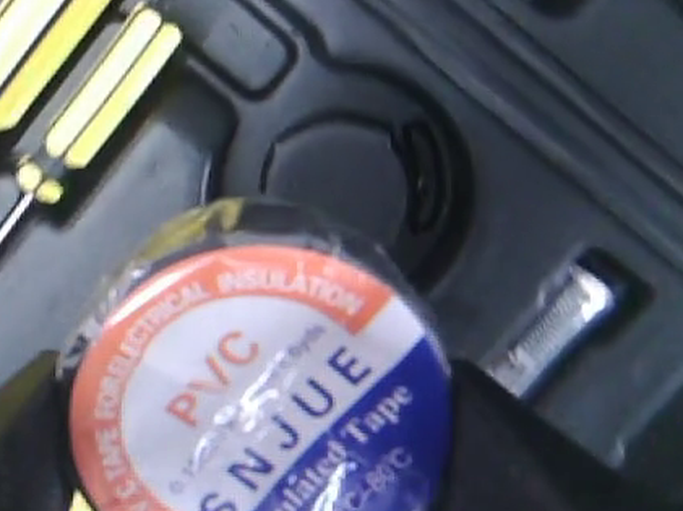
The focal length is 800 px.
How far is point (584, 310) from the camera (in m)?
0.19
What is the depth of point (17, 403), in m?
0.10
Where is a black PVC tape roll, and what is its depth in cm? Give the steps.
Location: (257, 417)
Edges: (80, 325), (438, 477)
Size in the image = sqrt((438 - 80)^2 + (477 - 325)^2) = 389 px
Physical size ≈ 5.2 cm
Depth = focal length * physical size / size in the image = 800 * 5.2 / 389 = 10.7 cm
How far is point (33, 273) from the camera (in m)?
0.20
